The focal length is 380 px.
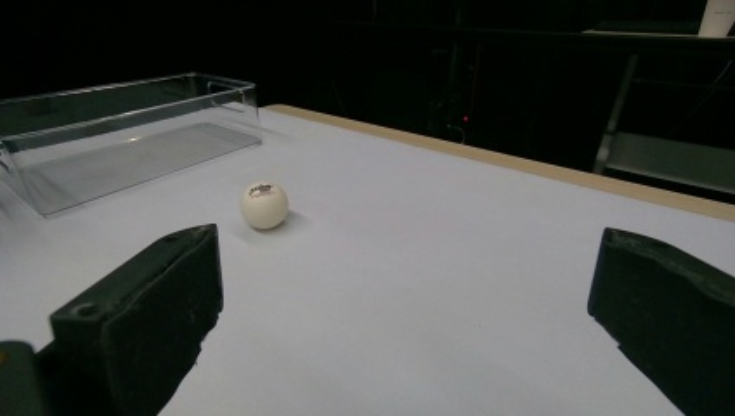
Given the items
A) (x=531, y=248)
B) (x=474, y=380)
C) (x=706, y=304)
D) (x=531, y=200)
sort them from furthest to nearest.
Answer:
(x=531, y=200)
(x=531, y=248)
(x=474, y=380)
(x=706, y=304)

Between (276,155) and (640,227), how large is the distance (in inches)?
15.64

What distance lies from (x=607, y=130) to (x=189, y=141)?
5.159 feet

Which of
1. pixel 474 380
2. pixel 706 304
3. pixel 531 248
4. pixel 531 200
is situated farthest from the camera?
pixel 531 200

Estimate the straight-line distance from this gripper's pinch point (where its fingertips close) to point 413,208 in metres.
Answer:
0.25

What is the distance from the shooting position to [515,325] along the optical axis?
233 millimetres

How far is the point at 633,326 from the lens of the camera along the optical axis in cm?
7.4

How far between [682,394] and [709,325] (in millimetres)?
15

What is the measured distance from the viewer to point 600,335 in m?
0.22

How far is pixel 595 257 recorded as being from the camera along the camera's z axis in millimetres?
290

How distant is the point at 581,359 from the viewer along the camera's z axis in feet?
0.69

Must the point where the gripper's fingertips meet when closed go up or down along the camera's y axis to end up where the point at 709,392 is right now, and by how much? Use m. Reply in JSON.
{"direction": "down", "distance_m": 0.024}

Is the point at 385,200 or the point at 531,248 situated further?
the point at 385,200

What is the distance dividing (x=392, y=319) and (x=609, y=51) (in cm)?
109.0

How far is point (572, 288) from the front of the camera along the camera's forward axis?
0.857 ft

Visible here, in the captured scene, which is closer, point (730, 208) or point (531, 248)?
point (531, 248)

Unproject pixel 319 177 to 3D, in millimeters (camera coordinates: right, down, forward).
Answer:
(-53, -34, 423)

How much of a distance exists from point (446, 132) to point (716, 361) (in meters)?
1.80

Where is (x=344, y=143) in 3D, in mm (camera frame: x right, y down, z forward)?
(-31, -89, 521)

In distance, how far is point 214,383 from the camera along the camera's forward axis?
19.9cm

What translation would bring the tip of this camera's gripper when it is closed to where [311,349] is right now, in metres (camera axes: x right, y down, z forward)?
(-0.041, 0.076, 0.106)

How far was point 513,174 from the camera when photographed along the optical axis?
42.6 cm

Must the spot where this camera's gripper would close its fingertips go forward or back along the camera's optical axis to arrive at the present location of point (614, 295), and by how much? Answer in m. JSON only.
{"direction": "back", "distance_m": 0.035}

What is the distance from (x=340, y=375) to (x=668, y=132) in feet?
6.10

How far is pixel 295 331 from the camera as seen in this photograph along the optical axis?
23.0 cm

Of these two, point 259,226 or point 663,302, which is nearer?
point 663,302

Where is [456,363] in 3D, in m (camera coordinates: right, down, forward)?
(0.050, 0.087, 0.209)
